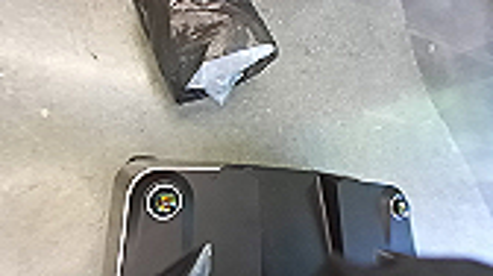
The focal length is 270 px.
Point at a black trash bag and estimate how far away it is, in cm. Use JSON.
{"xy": [215, 48], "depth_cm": 57.0}
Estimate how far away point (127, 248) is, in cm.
39.0
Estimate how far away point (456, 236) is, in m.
1.235
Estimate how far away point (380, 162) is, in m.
1.076
